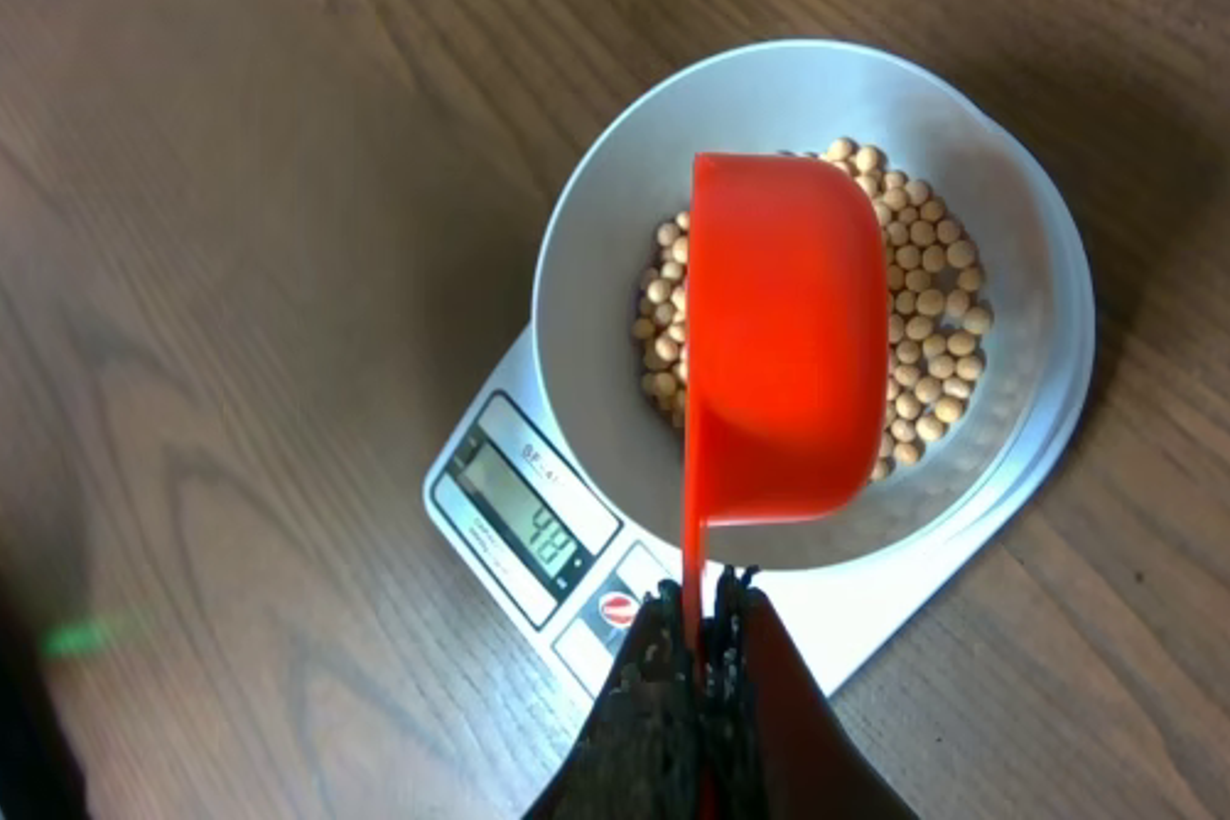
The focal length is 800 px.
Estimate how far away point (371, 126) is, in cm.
33.8
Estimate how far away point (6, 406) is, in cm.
43.5
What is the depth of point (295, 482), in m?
0.346
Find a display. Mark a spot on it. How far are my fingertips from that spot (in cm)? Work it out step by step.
Where the fingertips would meet: at (680, 666), depth ≈ 9.5 cm
Display: at (489, 479), depth ≈ 28.3 cm
Ahead = object depth − fingertip depth = 28.3 − 9.5 = 18.8 cm
Right of the fingertips ≈ -6.8 cm
Down from the fingertips ≈ 0.3 cm
Total distance = √(ahead² + right² + down²) = √(18.8² + (-6.8)² + 0.3²) = 20.0 cm
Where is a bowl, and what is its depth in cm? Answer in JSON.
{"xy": [784, 94], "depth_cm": 19.2}
